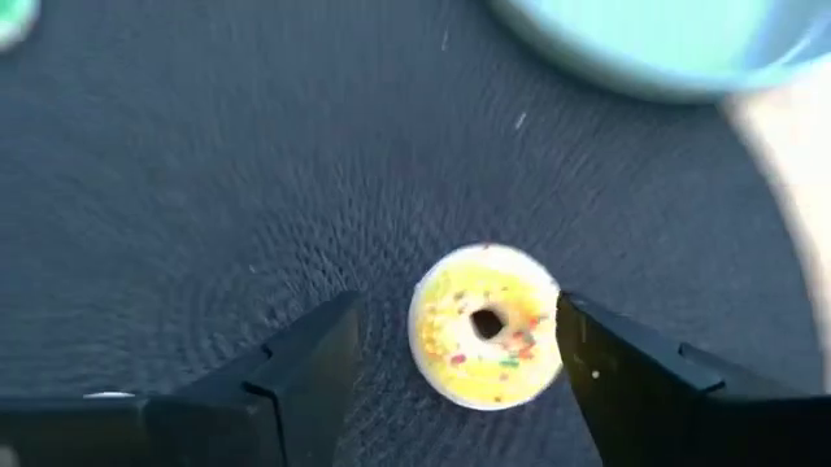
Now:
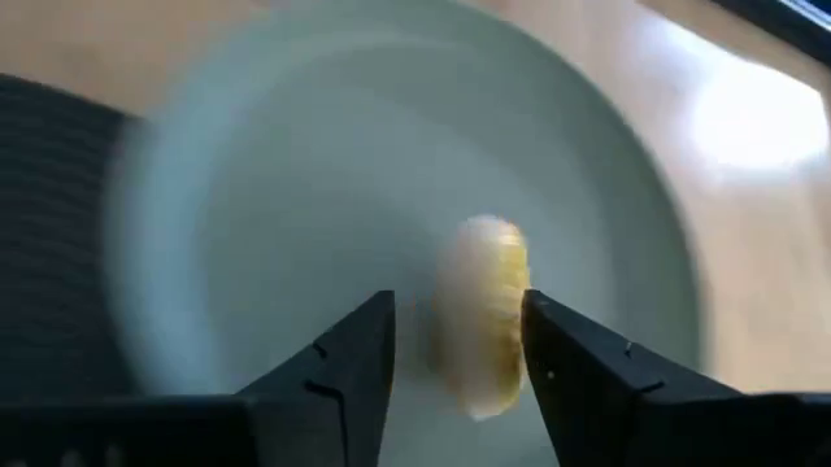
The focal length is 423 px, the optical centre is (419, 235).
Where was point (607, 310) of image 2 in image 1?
out of view
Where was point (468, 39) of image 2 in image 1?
out of view
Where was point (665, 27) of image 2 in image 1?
out of view
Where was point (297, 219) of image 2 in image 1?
out of view
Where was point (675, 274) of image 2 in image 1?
out of view
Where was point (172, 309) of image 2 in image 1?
out of view
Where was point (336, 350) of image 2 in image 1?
on the gripper
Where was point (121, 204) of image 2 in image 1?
out of view
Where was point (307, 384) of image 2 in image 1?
on the gripper
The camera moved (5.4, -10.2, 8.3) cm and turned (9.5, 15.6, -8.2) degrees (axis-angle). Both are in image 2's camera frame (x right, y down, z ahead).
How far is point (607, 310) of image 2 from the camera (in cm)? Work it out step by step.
Same point in image 1: out of view, so can't triangulate
Depth by eye ≈ 15.6 cm
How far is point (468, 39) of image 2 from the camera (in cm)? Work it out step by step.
Same point in image 1: out of view, so can't triangulate
Depth by eye ≈ 17.3 cm
